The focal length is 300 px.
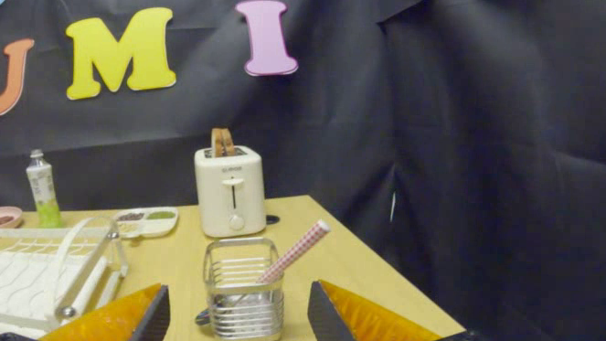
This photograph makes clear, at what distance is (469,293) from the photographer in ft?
2.002

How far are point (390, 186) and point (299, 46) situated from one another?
0.601 m

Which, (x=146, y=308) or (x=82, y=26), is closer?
(x=146, y=308)

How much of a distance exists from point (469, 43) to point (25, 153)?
1.271 m

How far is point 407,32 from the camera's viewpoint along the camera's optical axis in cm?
77.6

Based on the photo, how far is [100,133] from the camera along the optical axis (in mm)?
680

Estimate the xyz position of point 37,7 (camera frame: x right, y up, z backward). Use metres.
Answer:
(-0.826, 0.649, -0.503)

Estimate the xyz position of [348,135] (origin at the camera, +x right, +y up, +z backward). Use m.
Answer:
(0.147, 0.124, -0.922)

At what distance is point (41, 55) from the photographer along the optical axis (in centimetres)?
55.8

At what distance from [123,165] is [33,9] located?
0.748 meters

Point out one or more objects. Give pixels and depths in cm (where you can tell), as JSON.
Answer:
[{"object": "small wire basket", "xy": [242, 291]}, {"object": "spoon", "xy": [293, 252]}, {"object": "divided tray", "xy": [147, 220], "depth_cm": 56.3}, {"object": "small bottle", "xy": [44, 190], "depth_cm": 44.7}, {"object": "cream toaster", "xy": [231, 190], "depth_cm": 49.4}, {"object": "white dish rack", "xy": [1, 274]}]

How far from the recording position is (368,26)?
885mm

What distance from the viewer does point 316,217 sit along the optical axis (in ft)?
2.098

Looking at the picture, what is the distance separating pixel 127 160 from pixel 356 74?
2.507 feet

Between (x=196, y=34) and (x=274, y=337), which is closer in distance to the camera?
(x=274, y=337)

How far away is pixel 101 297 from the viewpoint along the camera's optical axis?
0.270 metres

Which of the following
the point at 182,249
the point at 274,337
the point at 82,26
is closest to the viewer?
the point at 274,337

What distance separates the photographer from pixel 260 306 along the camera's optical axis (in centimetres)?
23.8
